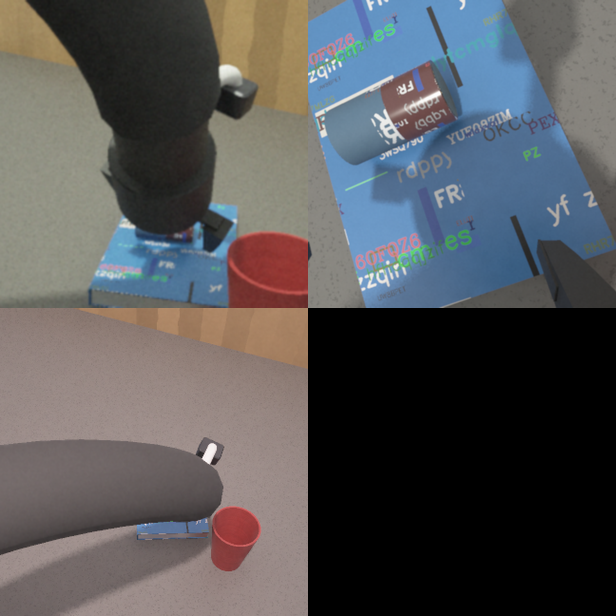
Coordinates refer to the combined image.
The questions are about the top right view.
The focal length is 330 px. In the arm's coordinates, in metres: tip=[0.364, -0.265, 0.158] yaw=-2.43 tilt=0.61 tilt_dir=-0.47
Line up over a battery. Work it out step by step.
Battery: pixel (391, 114)
Spot straight below the gripper: (462, 233)
Offset right in the picture ≈ -0.027 m
Offset up in the picture ≈ 0.058 m
Picture right, in the arm's axes = (cos(yaw), sin(yaw)) = (cos(-2.43), sin(-2.43)) = (-0.757, -0.653)
Picture up, in the arm's axes = (-sin(yaw), cos(yaw)) = (0.653, -0.757)
Move = offset right × picture right + offset up × picture up = -0.027 × (-0.757, -0.653) + 0.058 × (0.653, -0.757) = (0.058, -0.026) m
Target = tip + move = (0.364, -0.265) + (0.058, -0.026) = (0.422, -0.291) m
Distance to move = √(0.058² + (-0.026)²) = 0.064 m
Lined up before moving (within 0.02 m)? 0.064 ≥ 0.02, so no
